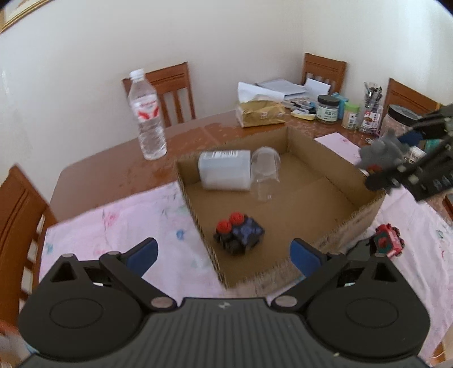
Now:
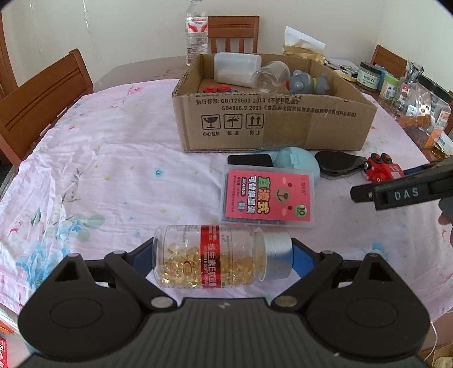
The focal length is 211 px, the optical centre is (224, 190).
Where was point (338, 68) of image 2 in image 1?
[292, 107]
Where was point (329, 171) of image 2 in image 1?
hidden
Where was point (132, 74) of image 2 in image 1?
[90, 185]
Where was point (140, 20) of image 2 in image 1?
[67, 97]
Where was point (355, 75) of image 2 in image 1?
[313, 111]
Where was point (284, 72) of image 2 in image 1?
[276, 161]
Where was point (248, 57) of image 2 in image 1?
[238, 158]
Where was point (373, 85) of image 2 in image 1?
[335, 117]
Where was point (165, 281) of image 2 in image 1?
out of view
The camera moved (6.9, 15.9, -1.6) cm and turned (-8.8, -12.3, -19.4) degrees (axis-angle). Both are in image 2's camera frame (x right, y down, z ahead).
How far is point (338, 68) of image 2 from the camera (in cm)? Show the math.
Match in image 1: (292, 107)
Lens distortion: too large to triangulate
Depth by eye ≈ 55.8 cm
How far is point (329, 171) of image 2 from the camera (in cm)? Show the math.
Match in image 1: hidden, so can't triangulate
Depth by eye ≈ 21.8 cm
